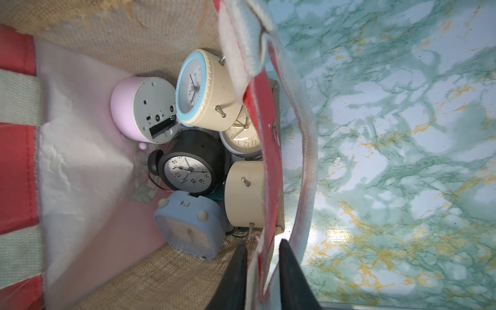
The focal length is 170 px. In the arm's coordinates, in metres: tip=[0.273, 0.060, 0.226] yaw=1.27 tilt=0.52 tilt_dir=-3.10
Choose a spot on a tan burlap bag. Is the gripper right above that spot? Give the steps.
Tan burlap bag: at (161, 276)
Spot straight below the gripper: (255, 251)
Offset right in the image ≈ -0.136 m
Offset up in the image ≈ -0.089 m
Image right, in the arm's axes = (cos(yaw), sin(yaw)) = (cos(1.27), sin(1.27)) = (0.296, 0.955)
Image up, in the arm's axes = (-sin(yaw), cos(yaw)) = (-0.955, 0.296)
Move = offset right * image right + offset up * image up = -0.136 * (0.296, 0.955) + (-0.089) * (-0.955, 0.296) = (0.045, -0.156) m
Target = tip + move = (0.273, 0.060) + (0.045, -0.156) = (0.318, -0.096) m
Length of the move = sqrt(0.045^2 + (-0.156)^2) = 0.162 m
Lined up (within 0.02 m)? 0.162 >= 0.02, so no
